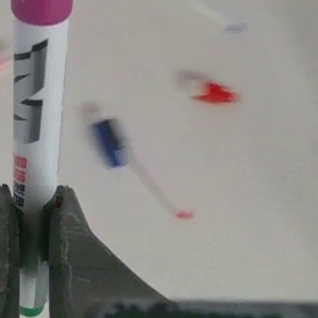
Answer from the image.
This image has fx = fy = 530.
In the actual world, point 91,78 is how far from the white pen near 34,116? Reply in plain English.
About 10.7 in, straight-line.

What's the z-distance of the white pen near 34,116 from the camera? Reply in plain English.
Roughly 4.1 in from the viewpoint.

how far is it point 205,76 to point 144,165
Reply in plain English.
My estimate is 3.9 in.

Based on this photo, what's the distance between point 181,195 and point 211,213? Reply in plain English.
My estimate is 1.1 in.

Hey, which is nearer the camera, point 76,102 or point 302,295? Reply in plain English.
Point 76,102 is closer.

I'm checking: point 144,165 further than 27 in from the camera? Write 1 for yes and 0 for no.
0

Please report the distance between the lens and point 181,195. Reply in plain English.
It's roughly 15.6 in from the lens.

